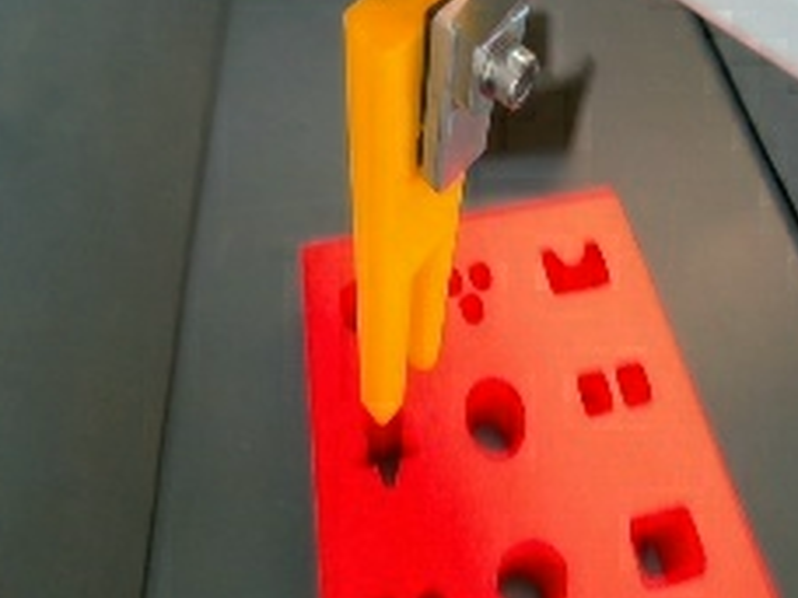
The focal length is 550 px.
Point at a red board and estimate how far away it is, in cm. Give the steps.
Position in the image: (551, 501)
Opposite edges: (317, 456), (708, 434)
Size in pixels = √((708 − 317)² + (456 − 434)²) = 392 px
True size ≈ 22.6 cm
Depth = focal length × true size ÷ size in pixels = 550 × 22.6 ÷ 392 = 31.7 cm
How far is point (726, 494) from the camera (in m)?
0.299
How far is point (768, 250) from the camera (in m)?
0.433
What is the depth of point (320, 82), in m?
0.528
